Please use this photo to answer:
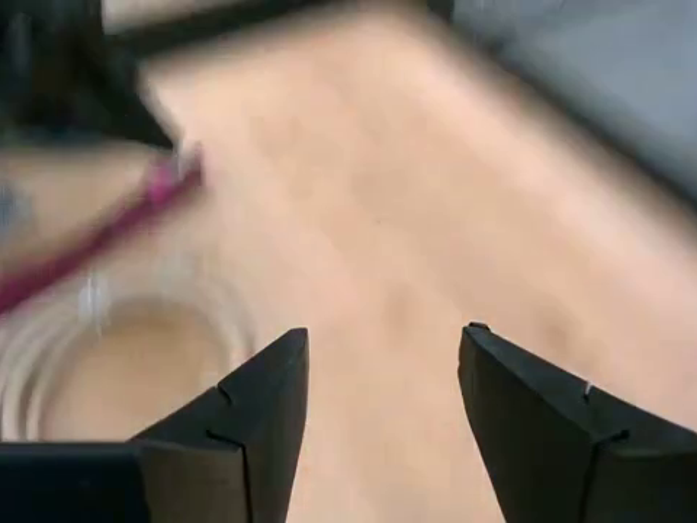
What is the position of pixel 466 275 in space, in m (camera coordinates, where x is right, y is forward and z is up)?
(0.070, 0.282, -0.008)

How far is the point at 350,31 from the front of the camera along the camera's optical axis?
466 millimetres

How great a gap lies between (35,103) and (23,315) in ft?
0.45

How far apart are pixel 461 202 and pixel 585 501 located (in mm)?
271

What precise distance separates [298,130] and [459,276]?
0.590 feet

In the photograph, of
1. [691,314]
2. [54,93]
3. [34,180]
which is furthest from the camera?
[34,180]

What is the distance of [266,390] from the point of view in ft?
0.23

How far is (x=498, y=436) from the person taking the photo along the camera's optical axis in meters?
0.09

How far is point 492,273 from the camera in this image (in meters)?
0.28

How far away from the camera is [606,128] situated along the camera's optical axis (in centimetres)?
34.2

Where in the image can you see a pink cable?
(87, 250)

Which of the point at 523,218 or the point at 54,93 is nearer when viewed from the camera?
the point at 54,93

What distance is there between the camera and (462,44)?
444 millimetres

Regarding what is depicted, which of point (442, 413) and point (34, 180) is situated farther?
point (34, 180)

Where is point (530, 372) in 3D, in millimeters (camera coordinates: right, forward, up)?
(31, 79, -19)

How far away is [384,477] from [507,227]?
0.569ft

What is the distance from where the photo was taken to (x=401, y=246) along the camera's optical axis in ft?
0.97

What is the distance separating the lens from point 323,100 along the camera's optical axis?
39.5 centimetres
